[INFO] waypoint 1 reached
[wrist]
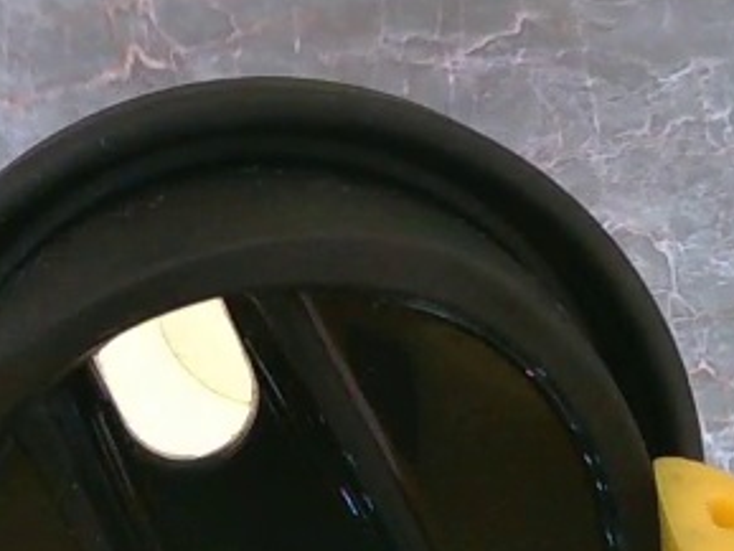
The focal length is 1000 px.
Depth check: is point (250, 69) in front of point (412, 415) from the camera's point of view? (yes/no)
No
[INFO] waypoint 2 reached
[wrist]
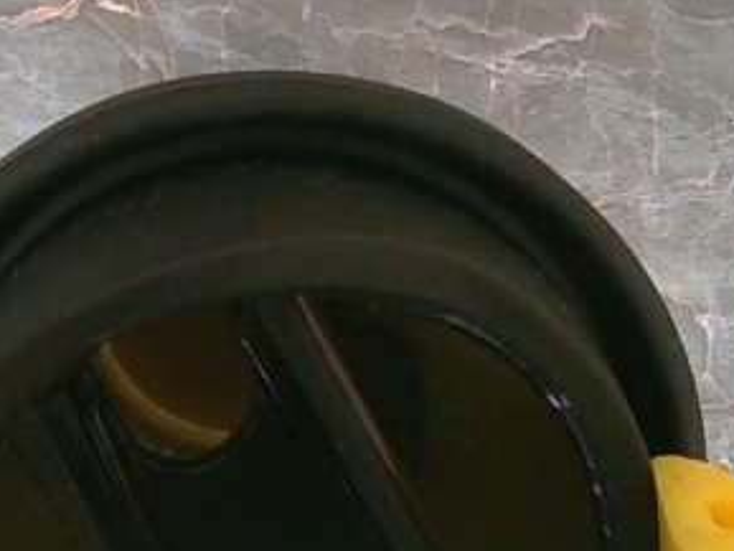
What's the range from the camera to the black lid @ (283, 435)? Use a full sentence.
Looking through the camera, the black lid @ (283, 435) is about 97 mm away.
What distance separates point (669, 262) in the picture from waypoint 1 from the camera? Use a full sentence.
Point (669, 262) in the picture from waypoint 1 is at a depth of 269 mm.
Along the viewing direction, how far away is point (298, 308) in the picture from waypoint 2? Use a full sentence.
Looking through the camera, point (298, 308) in the picture from waypoint 2 is about 88 mm away.
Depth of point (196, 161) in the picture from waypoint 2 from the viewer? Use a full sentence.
Along the camera's viewing axis, point (196, 161) in the picture from waypoint 2 is 97 mm out.
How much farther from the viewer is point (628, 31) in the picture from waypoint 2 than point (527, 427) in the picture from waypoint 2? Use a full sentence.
With point (527, 427) in the picture from waypoint 2 set to zero depth, point (628, 31) in the picture from waypoint 2 sits at 117 mm.
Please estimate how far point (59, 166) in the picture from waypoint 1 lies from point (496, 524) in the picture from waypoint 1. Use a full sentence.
As the crow flies, point (59, 166) in the picture from waypoint 1 to point (496, 524) in the picture from waypoint 1 is 53 mm.
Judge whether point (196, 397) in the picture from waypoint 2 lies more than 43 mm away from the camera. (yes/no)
Yes
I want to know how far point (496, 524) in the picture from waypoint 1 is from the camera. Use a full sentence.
Point (496, 524) in the picture from waypoint 1 lies at roughly 95 mm from the camera.
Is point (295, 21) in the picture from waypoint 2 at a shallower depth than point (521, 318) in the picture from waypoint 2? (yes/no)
No
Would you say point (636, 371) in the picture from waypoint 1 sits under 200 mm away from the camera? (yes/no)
Yes
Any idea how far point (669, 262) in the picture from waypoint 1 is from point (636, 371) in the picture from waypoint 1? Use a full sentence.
distance from point (669, 262) in the picture from waypoint 1 to point (636, 371) in the picture from waypoint 1 is roughly 171 mm
